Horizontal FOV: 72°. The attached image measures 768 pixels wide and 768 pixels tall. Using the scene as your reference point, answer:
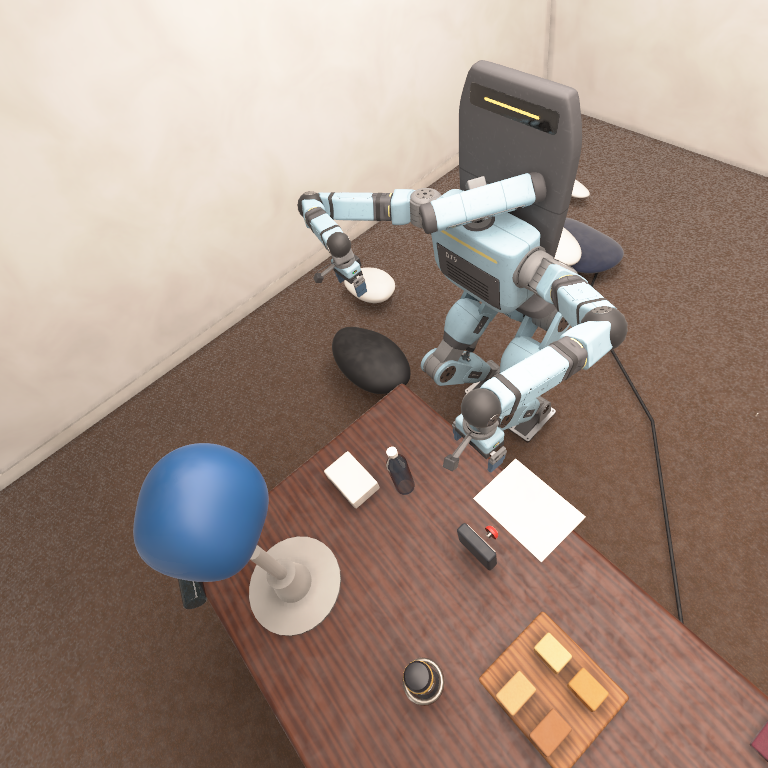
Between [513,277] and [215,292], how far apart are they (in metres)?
2.16

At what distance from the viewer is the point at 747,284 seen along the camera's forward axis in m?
2.84

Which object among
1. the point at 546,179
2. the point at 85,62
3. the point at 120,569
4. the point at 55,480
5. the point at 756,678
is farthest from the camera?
the point at 55,480

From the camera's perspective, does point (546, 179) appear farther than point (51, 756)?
No

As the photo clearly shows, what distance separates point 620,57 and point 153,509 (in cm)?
399.0

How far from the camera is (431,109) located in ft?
11.44

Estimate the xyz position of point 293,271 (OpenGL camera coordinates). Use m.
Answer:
(-0.600, 0.746, -3.496)

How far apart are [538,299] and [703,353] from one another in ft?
4.15

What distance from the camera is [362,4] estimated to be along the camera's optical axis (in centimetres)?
278.5

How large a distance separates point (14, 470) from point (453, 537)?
106.14 inches

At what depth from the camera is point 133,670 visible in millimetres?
2321

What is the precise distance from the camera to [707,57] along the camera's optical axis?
309.5cm

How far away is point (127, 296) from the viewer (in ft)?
9.41

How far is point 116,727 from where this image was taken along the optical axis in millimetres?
2204

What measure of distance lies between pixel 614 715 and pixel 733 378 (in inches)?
73.66

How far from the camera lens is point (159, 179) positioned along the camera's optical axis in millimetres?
2629

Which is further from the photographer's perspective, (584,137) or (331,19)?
(584,137)

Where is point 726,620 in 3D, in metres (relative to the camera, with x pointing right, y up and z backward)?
(1.301, -0.899, -2.003)

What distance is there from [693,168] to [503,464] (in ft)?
8.07

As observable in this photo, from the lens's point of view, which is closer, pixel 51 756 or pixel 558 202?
pixel 558 202

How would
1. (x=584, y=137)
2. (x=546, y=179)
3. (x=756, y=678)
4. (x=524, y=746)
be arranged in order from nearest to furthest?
(x=524, y=746), (x=546, y=179), (x=756, y=678), (x=584, y=137)

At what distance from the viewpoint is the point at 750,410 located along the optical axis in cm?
244.5

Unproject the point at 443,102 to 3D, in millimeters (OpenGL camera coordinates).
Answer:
(397, 1878, -3517)
